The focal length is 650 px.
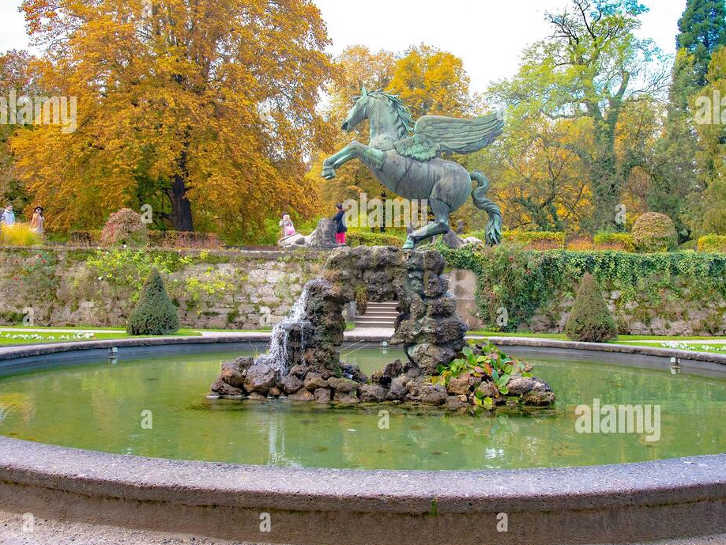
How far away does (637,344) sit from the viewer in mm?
12961

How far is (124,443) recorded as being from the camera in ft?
19.4

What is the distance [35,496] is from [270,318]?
1540cm

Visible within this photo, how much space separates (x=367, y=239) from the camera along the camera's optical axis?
2821cm

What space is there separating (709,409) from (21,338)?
12354 mm

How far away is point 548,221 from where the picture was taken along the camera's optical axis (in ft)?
124

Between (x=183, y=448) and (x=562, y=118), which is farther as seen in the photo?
(x=562, y=118)

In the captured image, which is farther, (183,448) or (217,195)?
(217,195)

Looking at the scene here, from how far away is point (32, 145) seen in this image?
26577 millimetres

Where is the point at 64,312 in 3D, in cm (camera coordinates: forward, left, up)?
(1889, 849, -112)

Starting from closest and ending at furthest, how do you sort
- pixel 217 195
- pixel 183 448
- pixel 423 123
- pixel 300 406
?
1. pixel 183 448
2. pixel 300 406
3. pixel 423 123
4. pixel 217 195

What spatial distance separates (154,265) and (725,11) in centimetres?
4645

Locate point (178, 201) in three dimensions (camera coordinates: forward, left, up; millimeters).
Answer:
(27900, 7848, 3035)

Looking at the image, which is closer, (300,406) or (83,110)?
(300,406)

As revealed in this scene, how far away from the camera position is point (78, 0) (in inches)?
994

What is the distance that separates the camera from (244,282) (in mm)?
19416

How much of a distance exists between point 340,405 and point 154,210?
25.7 m

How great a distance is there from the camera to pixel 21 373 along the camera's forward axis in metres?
10.0

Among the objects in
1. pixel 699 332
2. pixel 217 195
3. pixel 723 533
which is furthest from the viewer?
pixel 217 195

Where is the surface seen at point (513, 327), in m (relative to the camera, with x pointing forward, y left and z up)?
(18.43, -4.30, -1.55)

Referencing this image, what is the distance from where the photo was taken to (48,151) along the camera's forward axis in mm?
25015

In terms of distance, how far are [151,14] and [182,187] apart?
694cm

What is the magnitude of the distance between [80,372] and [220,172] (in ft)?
50.9
